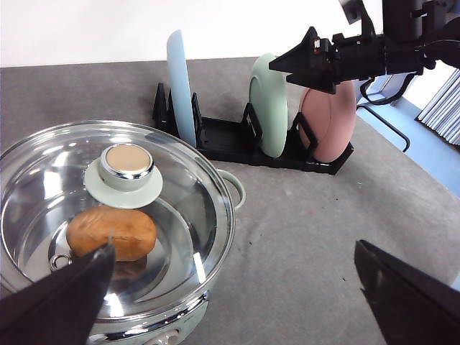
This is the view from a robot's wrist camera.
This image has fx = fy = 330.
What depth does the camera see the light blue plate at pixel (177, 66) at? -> 49.2 cm
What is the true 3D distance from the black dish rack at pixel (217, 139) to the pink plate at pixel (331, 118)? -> 23.2 cm
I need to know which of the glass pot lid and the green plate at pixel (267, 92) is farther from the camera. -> The green plate
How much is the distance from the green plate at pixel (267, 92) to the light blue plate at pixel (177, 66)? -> 16.5 cm
